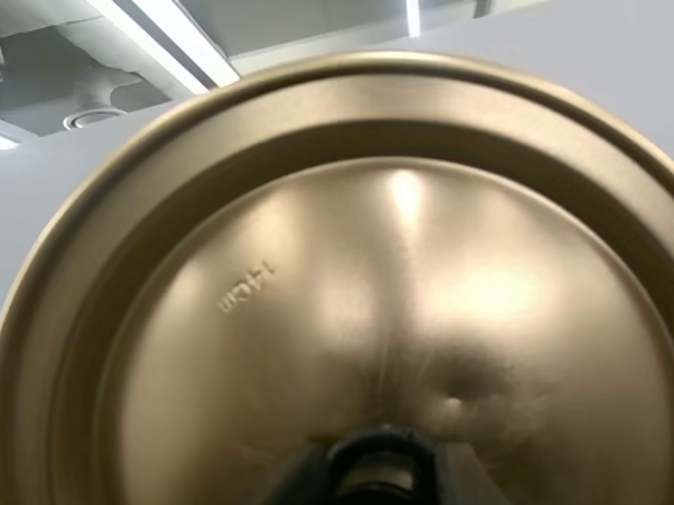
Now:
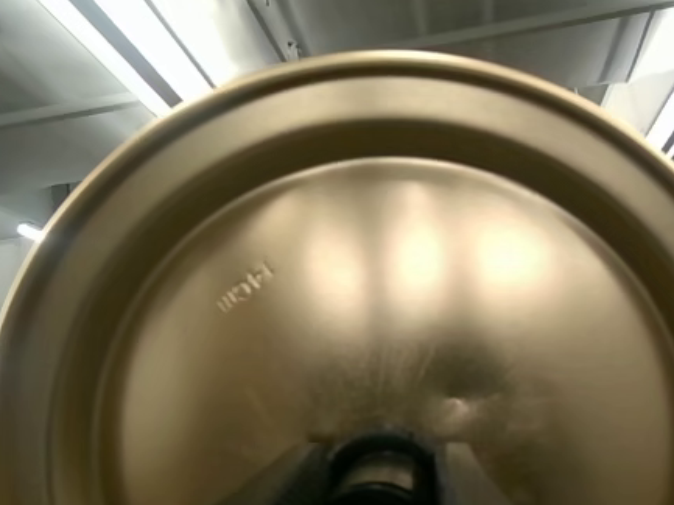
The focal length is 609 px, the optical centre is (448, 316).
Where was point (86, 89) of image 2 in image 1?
out of view
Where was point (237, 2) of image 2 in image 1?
out of view
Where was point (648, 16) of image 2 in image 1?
out of view
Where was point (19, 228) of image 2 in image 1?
out of view
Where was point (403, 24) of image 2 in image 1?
out of view
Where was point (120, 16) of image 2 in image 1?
out of view
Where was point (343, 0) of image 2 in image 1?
out of view
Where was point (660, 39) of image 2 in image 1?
out of view
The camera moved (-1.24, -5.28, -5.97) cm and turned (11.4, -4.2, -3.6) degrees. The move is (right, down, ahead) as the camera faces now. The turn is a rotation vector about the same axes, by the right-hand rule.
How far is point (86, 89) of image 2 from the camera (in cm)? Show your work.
In image 1: out of view, so can't triangulate
Estimated depth ≈ 219.3 cm
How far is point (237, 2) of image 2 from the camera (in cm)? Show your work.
In image 1: out of view, so can't triangulate
Estimated depth ≈ 193.9 cm
